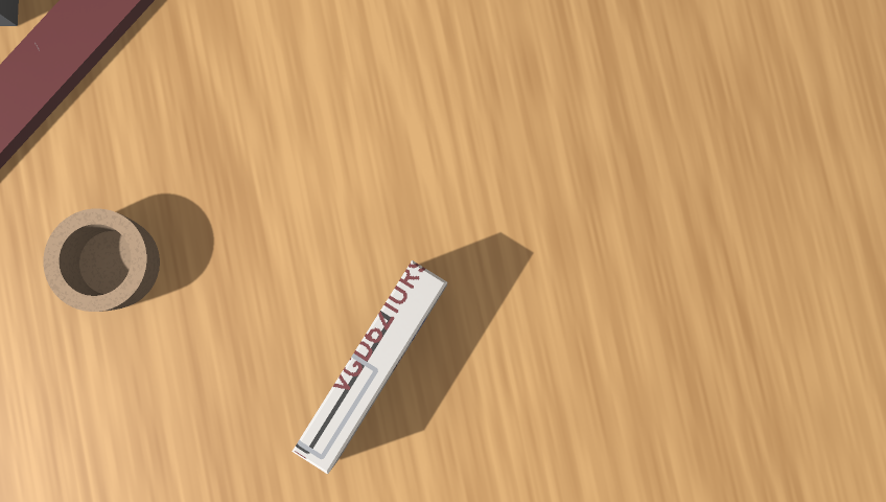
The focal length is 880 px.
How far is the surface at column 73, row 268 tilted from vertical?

Approximately 4 deg

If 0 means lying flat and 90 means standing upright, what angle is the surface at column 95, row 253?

Approximately 0 deg

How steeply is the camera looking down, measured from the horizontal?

Approximately 85 deg

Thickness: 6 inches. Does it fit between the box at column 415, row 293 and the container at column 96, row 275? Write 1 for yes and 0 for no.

0

